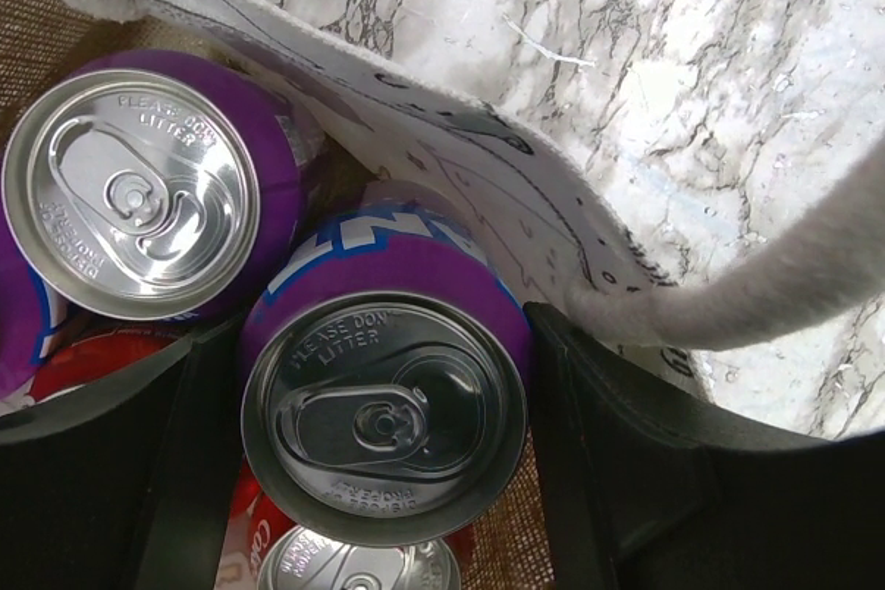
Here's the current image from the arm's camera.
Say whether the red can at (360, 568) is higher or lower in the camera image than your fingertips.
The red can at (360, 568) is lower in the camera image.

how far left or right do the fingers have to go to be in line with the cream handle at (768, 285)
From here, 4.7 cm right.

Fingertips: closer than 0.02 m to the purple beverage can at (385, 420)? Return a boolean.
false

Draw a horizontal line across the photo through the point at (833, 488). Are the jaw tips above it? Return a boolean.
True.

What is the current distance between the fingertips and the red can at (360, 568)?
Something like 6.7 cm.

